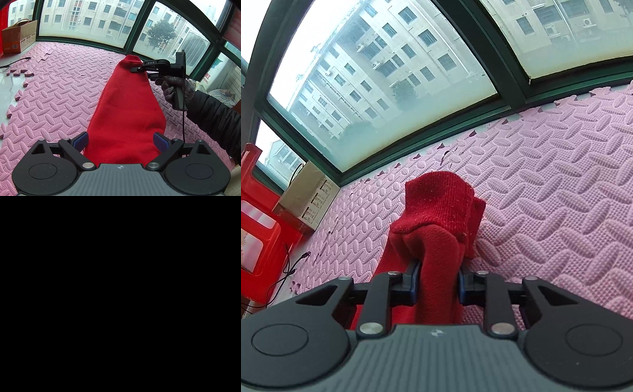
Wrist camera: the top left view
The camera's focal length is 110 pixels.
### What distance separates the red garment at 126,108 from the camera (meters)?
Roughly 0.251m.

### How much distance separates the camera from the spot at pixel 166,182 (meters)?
Roughly 0.043m.

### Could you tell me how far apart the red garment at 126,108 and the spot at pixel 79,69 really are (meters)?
Roughly 0.225m.

